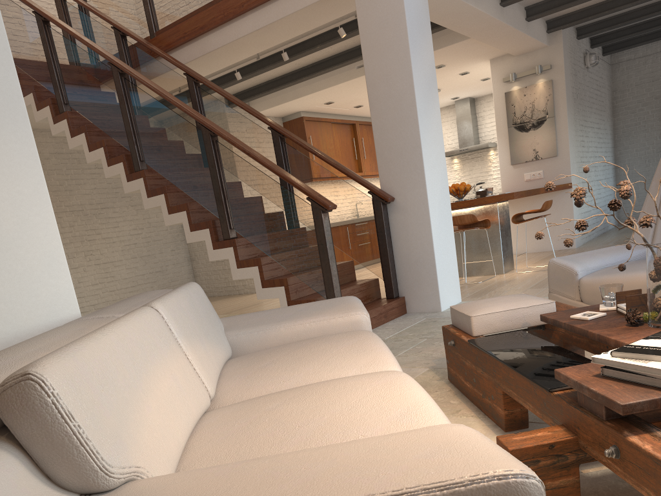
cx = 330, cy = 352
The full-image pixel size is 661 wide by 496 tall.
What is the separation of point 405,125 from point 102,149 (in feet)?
9.79

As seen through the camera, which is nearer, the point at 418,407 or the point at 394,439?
the point at 394,439

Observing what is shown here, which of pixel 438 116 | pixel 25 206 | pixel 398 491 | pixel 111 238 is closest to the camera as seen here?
pixel 398 491

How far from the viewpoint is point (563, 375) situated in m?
1.62

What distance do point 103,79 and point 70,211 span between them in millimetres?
3473

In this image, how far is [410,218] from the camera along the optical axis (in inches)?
194

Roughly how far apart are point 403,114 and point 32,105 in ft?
13.3

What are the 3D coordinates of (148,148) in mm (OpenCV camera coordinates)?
(-1692, -1892, 5221)

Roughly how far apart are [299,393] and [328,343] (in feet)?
2.01

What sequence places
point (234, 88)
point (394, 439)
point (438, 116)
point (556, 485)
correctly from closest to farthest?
point (394, 439) < point (556, 485) < point (438, 116) < point (234, 88)

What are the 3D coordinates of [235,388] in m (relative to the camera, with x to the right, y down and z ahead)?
(-0.34, 0.13, 2.03)

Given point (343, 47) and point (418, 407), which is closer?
point (418, 407)

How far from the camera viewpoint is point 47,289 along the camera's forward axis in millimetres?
2196

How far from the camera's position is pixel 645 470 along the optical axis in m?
1.28

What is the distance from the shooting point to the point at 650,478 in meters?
1.26

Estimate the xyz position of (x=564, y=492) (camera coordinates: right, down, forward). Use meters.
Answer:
(0.68, 0.40, 1.63)

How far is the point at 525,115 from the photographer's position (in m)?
8.00

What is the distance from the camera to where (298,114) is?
9498 mm

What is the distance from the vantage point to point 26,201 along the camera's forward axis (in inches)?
83.8

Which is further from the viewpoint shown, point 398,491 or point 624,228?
point 624,228

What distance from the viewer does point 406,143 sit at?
187 inches

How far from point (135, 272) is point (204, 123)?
198 inches

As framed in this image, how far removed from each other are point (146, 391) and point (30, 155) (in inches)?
52.5
